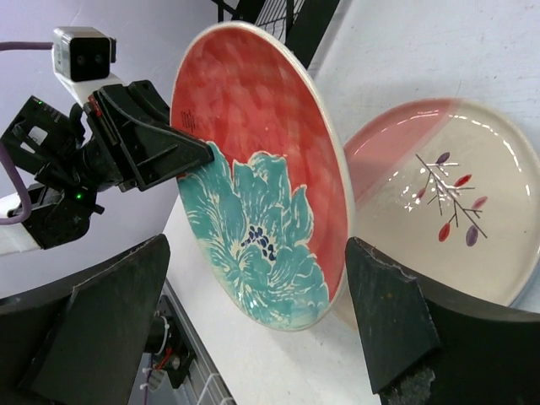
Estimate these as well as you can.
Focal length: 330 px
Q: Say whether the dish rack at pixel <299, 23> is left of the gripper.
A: no
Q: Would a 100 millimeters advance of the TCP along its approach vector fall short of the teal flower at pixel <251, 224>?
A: no
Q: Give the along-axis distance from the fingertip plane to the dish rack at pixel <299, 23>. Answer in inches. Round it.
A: 15 inches in the pointing direction.
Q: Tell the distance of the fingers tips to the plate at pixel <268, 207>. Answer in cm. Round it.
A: 9 centimeters in a straight line.
